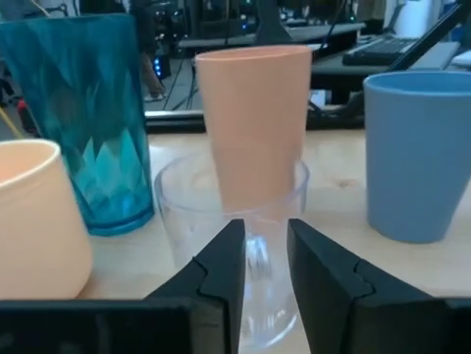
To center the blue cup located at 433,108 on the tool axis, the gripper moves 9.7 cm to the right and 3.3 cm up.
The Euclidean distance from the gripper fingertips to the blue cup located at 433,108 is 13.0 cm.
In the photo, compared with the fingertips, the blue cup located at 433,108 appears higher.
